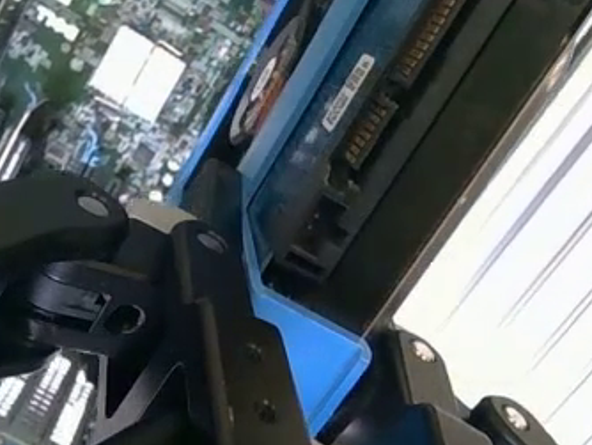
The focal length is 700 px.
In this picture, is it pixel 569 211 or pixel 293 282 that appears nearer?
pixel 293 282

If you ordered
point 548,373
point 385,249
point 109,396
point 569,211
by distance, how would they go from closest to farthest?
point 109,396 < point 385,249 < point 569,211 < point 548,373

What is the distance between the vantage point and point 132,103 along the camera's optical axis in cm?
41.9

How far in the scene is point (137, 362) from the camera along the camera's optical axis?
106 mm

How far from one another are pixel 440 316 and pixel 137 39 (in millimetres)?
280

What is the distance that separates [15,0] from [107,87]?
0.070 meters

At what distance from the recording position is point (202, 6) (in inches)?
16.14

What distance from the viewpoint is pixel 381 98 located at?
123 millimetres

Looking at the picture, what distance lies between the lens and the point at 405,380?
11.0cm

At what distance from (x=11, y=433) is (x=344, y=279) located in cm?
32.3

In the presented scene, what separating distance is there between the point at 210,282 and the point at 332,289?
0.102ft

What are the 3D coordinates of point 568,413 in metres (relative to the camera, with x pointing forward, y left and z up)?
(0.541, -0.209, -0.148)

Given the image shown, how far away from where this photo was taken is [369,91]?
0.124 m

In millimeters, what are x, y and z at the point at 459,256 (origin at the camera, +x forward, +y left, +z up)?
(493, -113, -24)

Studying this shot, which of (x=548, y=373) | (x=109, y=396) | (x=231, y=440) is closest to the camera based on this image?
(x=231, y=440)

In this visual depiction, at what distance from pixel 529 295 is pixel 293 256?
1.364ft

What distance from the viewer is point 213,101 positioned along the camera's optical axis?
0.428 meters

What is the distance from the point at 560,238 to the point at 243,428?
0.456 m

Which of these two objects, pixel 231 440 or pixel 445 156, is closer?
pixel 231 440

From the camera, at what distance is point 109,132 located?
1.411 ft

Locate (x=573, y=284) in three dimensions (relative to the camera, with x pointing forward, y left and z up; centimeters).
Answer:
(50.2, -19.5, -4.4)

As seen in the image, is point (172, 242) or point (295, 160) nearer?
point (172, 242)

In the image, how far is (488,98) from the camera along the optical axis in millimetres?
119
